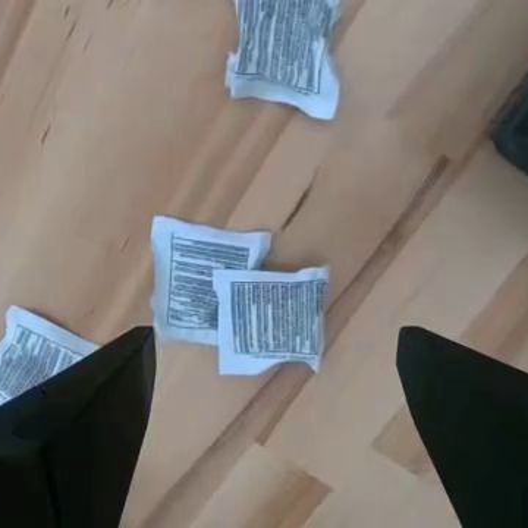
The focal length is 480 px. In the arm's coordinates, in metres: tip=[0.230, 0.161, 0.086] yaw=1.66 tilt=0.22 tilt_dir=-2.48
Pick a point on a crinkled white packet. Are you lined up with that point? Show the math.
Crinkled white packet: at (272, 302)
Going straight down, the gripper lands at: (290, 276)
Error right in the picture ≈ -0.007 m
Error up in the picture ≈ -0.011 m
Picture right, in the arm's axes = (cos(yaw), sin(yaw)) = (cos(1.66), sin(1.66)) = (-0.089, 0.996)
Picture up, in the arm's axes = (-sin(yaw), cos(yaw)) = (-0.996, -0.089)
Move = error right · picture right + error up · picture up = -0.007 · (-0.089, 0.996) + (-0.011) · (-0.996, -0.089) = (0.012, -0.006) m
Target = tip + move = (0.230, 0.161) + (0.012, -0.006) = (0.242, 0.155) m
Length of the move = √(0.012² + (-0.006)²) = 0.013 m
Lined up (within 0.02 m)? 0.013 < 0.02, so yes
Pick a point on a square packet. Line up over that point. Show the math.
Square packet: at (197, 250)
Going straight down, the gripper lands at: (290, 276)
Error right in the picture ≈ -0.040 m
Error up in the picture ≈ 0.011 m
Picture right, in the arm's axes = (cos(yaw), sin(yaw)) = (cos(1.66), sin(1.66)) = (-0.089, 0.996)
Picture up, in the arm's axes = (-sin(yaw), cos(yaw)) = (-0.996, -0.089)
Move = error right · picture right + error up · picture up = -0.040 · (-0.089, 0.996) + 0.011 · (-0.996, -0.089) = (-0.007, -0.041) m
Target = tip + move = (0.230, 0.161) + (-0.007, -0.041) = (0.223, 0.120) m
Length of the move = √((-0.007)² + (-0.041)²) = 0.042 m
Already lined up (within 0.02 m)? 0.042 ≥ 0.02, so no
